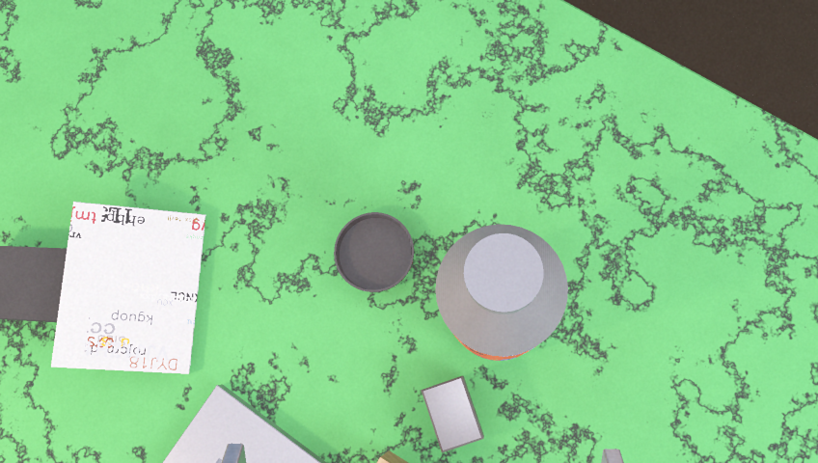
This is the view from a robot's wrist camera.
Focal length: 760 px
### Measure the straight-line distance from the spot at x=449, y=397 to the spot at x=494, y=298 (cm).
~17 centimetres

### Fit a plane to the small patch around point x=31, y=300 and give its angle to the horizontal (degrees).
~0°

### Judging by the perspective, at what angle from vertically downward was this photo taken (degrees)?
~12°

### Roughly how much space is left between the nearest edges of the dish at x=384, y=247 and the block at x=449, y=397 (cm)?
~6 centimetres

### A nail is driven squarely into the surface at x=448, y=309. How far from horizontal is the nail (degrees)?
~24°

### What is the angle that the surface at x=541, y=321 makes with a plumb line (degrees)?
~24°

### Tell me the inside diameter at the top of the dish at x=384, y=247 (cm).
~5 centimetres

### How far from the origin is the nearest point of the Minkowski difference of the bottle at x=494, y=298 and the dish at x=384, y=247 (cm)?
~3 centimetres

